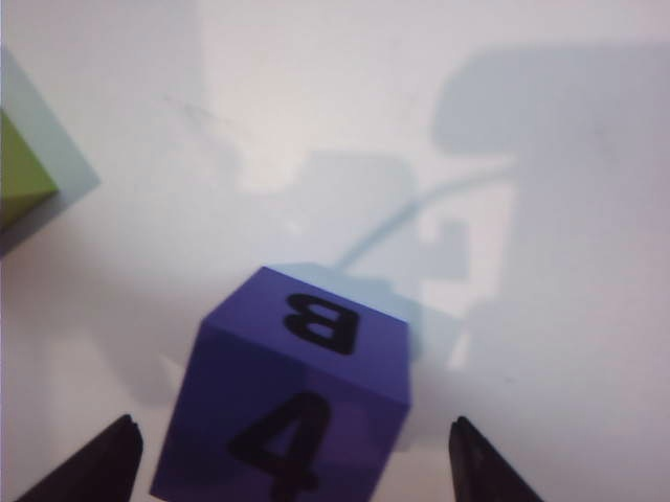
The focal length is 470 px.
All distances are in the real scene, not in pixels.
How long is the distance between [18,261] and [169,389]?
0.226ft

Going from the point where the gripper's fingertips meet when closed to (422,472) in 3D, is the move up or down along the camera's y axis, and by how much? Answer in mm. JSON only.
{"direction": "down", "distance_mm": 39}

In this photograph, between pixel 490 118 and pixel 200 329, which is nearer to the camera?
pixel 200 329

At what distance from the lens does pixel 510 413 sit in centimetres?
15.3

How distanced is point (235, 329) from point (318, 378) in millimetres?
22

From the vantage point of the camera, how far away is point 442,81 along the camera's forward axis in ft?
0.441

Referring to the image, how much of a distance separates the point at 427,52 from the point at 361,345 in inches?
3.25

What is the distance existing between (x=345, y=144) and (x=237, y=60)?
41 millimetres

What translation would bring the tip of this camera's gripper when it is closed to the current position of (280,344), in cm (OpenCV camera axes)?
(-0.5, -1.6, 1.2)

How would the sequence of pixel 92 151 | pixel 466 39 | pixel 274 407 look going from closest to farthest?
pixel 274 407, pixel 466 39, pixel 92 151

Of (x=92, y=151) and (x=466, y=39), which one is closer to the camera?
(x=466, y=39)

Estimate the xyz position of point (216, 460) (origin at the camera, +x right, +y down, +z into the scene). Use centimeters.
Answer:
(-2.9, 4.9, 11.0)

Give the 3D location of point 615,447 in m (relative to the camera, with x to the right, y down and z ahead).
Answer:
(0.086, 0.062, 0.151)

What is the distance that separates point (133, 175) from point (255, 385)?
0.086 m

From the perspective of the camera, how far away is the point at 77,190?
157mm

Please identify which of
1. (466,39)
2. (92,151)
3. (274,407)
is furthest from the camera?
(92,151)

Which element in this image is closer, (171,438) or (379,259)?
(171,438)

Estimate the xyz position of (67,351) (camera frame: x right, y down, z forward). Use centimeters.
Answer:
(-9.9, 3.7, 17.3)

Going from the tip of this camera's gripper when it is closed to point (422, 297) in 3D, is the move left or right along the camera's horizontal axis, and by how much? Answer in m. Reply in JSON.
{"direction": "right", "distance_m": 0.034}

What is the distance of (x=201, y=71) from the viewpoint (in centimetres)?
14.3

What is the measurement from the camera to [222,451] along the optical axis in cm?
11.0

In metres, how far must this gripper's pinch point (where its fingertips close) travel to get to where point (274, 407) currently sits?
0.012

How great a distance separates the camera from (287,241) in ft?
0.496

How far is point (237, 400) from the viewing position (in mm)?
107

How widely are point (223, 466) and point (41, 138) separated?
12.0cm

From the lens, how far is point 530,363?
0.149 metres

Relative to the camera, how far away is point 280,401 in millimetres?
106
